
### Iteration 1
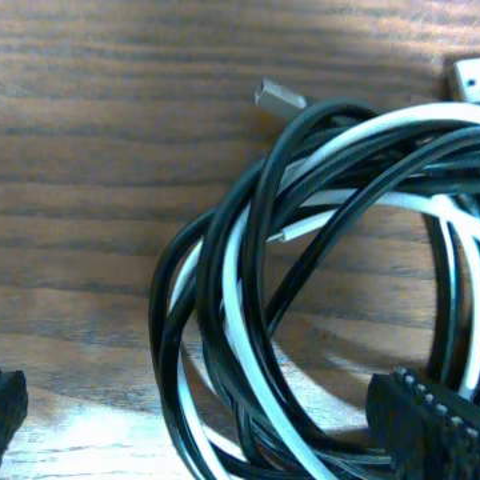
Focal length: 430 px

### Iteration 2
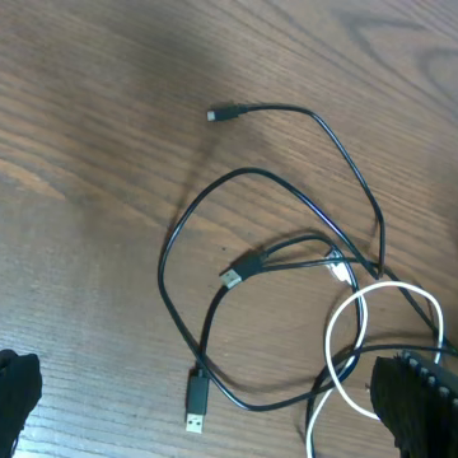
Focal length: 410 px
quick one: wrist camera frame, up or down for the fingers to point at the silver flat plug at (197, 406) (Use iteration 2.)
down

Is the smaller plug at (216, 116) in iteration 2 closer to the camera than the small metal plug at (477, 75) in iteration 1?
no

